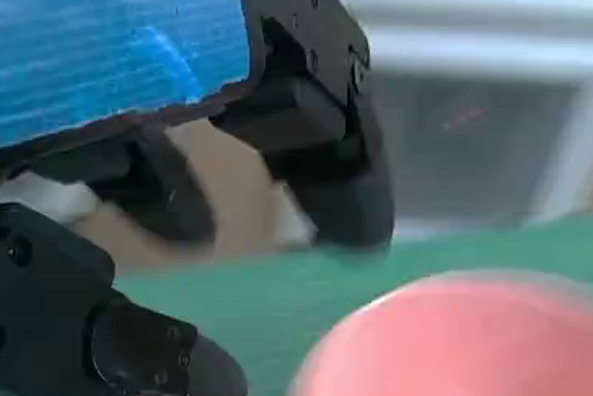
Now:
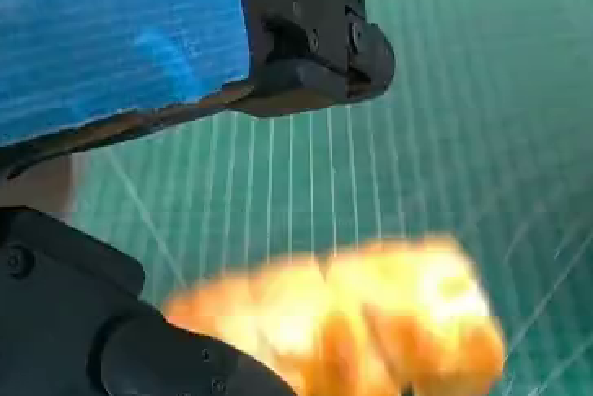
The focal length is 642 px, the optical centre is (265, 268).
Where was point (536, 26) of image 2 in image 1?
[309, 330]
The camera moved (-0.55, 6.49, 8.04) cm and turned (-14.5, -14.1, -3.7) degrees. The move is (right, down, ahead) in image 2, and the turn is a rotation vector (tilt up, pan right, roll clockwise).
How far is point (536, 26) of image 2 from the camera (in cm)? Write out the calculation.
Same point in image 1: (309, 330)
Lens distortion: small
Without the rotation = (309, 330) rotated by (14.5, 14.1, 3.7) degrees = (477, 173)
Shift in y = 173 - 26 = 147 px
Pixels from centre = 173 - 268 = -95 px
Depth = (focal length * move down - pixels from centre * move ahead) / shift = (642 * 6.49 - (-95) * 8.04) / 147 = (4166.58 - (-763.8)) / 147 = 4930.38 / 147 = 33.5 cm
